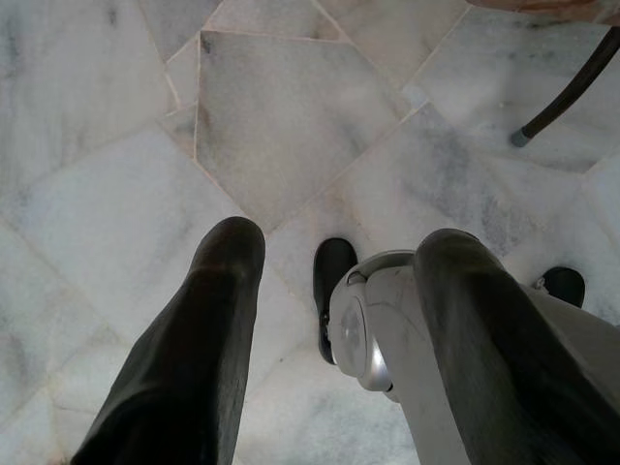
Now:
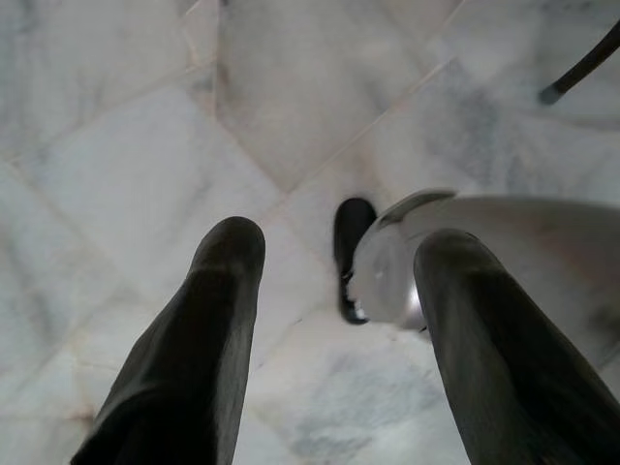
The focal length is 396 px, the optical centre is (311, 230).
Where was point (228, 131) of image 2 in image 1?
[209, 172]
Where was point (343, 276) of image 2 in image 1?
[323, 316]
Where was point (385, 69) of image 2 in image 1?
[362, 113]
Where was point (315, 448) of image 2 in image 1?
out of view
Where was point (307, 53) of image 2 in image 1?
[287, 98]
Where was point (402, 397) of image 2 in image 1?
[384, 437]
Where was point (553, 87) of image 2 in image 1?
[523, 131]
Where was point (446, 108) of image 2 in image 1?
[421, 151]
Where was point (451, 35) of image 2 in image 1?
[425, 81]
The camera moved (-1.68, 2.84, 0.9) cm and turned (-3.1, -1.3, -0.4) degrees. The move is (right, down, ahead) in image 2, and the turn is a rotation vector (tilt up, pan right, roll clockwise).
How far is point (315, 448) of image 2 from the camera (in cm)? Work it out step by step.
Match in image 1: out of view, so can't triangulate
Estimated depth ≈ 64.0 cm
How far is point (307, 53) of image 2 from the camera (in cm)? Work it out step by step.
Match in image 1: (287, 98)
Lens distortion: small
Corrected for the turn = (287, 98) rotated by (3.1, 1.3, 0.4) degrees = (297, 74)
Disparity in y = 74 - 53 = 21 px
Pixels from centre = 74 - 230 = -156 px
Depth = (focal length × move down - pixels from centre × move ahead) / disparity = (396 × 2.84 - (-156) × 0.9) / 21 = (1124.64 - (-140.4)) / 21 = 1265.04 / 21 = 60.2 cm
